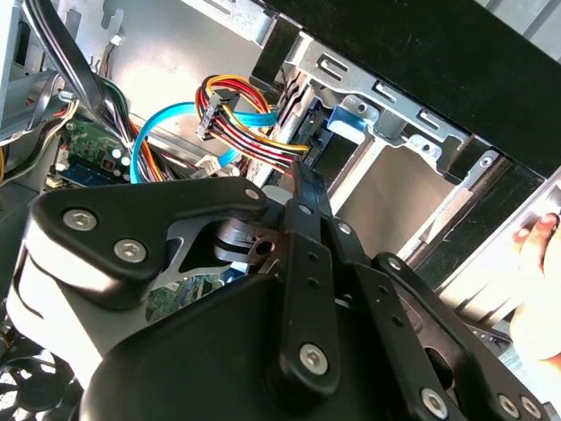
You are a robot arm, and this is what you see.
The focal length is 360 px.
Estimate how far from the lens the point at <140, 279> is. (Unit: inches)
Estimated at 2.7 inches.
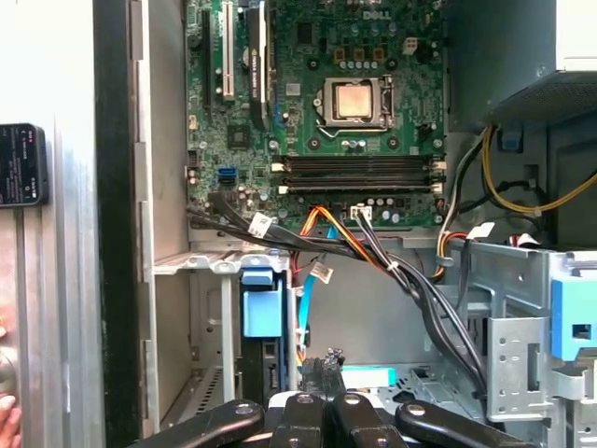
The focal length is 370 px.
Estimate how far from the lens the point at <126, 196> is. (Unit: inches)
Estimated at 7.5 inches.
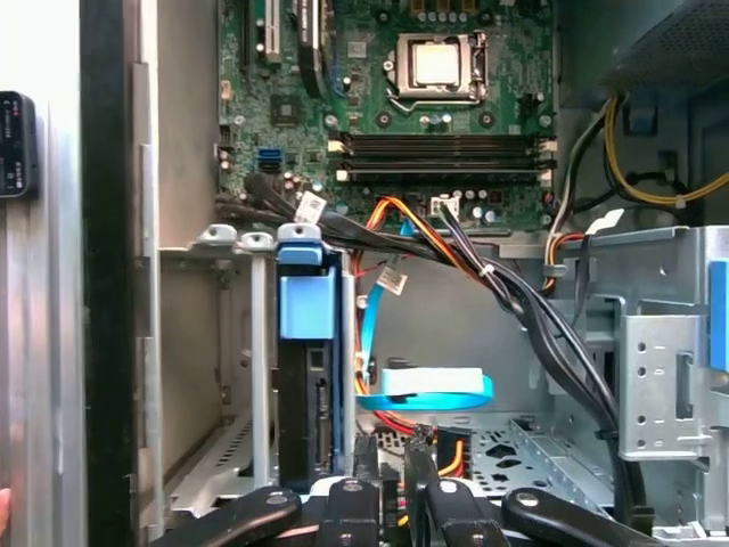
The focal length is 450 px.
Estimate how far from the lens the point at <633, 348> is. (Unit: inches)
Estimated at 7.2 inches.
